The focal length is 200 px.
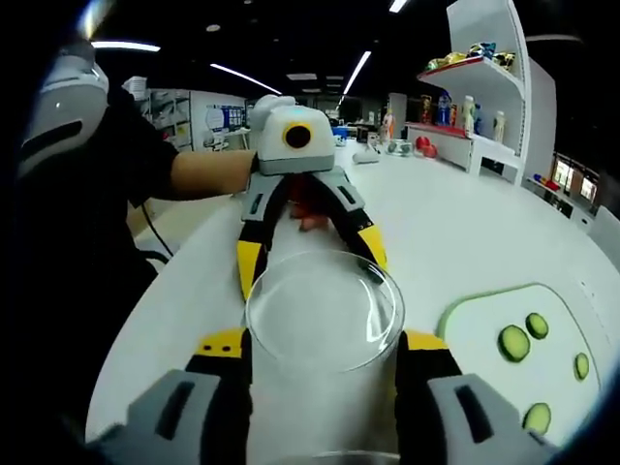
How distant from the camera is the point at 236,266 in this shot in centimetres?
17.9

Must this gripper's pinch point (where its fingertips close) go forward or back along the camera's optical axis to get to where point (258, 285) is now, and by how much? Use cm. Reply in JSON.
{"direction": "forward", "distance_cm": 2.4}

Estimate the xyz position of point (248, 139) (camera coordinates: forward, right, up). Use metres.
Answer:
(5.351, -2.143, 2.795)

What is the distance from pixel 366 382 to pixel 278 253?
0.469 ft

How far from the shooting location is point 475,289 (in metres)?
0.146

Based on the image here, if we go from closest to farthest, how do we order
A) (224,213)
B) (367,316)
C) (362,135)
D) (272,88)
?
(367,316) < (224,213) < (362,135) < (272,88)

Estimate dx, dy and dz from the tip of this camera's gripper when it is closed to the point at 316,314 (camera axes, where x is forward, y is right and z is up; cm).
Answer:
(1.0, -1.4, -0.2)

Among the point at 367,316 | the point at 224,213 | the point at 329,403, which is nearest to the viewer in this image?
the point at 329,403

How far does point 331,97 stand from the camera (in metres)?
5.548

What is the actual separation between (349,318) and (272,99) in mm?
213

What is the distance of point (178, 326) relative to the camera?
0.114 meters

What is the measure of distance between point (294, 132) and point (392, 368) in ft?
0.639

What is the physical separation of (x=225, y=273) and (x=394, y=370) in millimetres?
157

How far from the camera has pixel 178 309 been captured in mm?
128

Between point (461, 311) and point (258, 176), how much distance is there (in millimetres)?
226

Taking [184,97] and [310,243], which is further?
[184,97]

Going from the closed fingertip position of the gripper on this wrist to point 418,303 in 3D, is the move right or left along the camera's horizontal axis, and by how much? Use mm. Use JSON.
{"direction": "right", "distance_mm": 65}

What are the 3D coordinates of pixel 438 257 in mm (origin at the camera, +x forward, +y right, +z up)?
(191, 125, -25)

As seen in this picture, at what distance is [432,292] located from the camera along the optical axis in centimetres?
15.0

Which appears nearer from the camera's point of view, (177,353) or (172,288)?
(177,353)

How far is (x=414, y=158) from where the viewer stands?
0.778 metres

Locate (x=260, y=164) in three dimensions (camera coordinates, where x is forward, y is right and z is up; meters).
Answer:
(0.188, -0.060, 0.069)

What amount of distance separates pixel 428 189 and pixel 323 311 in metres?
0.373

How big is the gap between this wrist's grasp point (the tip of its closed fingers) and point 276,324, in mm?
42

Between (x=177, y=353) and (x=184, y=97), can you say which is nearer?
(x=177, y=353)

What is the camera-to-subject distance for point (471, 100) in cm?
54.6

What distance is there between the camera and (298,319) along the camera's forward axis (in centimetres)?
13.3
